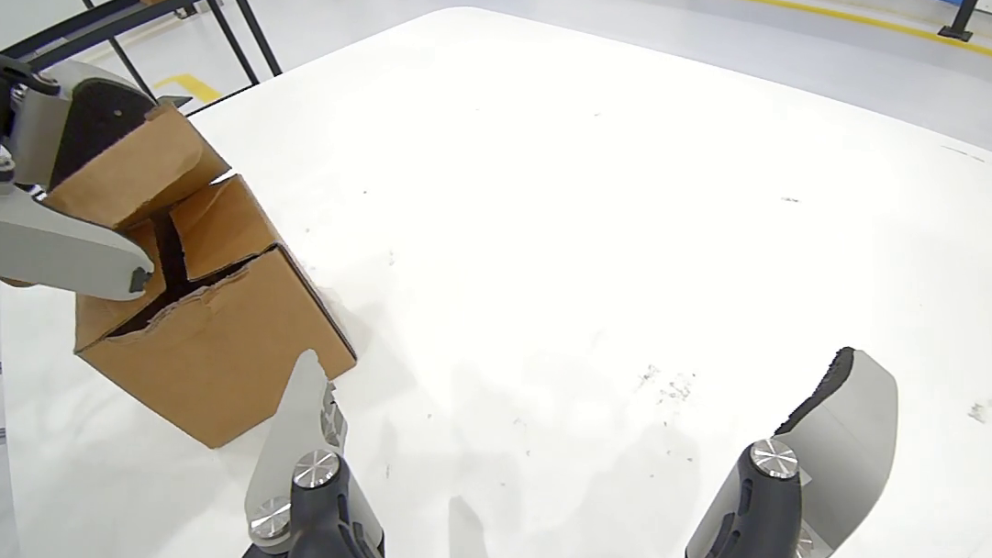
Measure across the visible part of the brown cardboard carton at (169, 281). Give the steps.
Physical span ≈ 12.6 cm
Opposite edges: (92, 162), (259, 421)
Span in pixels = √((259 - 92)² + (421 - 162)²) = 308 px
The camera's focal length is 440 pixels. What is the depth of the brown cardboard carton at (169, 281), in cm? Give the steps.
Distance from the camera = focal length · physical span / span in pixels = 440 · 12.6 / 308 = 18.0 cm
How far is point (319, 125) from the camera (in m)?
0.42
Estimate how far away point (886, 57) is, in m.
1.71
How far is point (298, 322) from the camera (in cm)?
19.7
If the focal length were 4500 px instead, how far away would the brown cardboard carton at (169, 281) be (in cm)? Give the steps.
Distance from the camera = focal length · physical span / span in pixels = 4500 · 12.6 / 308 = 184.1 cm
